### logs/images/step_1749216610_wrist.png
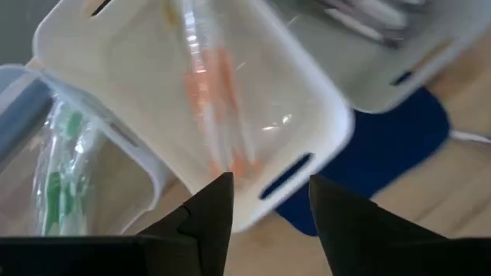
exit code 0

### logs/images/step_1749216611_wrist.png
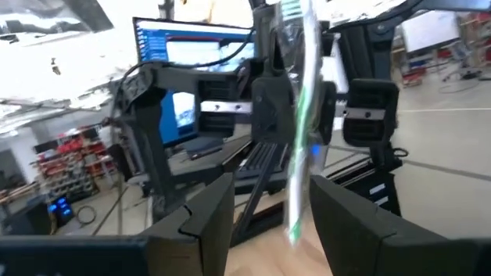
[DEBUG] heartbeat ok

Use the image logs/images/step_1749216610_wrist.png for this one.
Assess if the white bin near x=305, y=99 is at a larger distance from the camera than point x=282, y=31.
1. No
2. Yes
2

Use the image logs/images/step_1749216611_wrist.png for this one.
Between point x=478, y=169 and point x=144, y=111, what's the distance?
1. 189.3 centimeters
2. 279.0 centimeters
2

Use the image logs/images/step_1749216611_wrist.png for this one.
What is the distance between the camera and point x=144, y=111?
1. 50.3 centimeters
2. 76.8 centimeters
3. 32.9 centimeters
1

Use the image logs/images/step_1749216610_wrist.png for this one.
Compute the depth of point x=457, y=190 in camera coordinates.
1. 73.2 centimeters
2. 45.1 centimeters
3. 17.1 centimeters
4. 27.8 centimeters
4

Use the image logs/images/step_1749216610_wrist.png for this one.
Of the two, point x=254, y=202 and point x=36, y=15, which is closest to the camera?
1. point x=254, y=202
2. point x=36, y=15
1

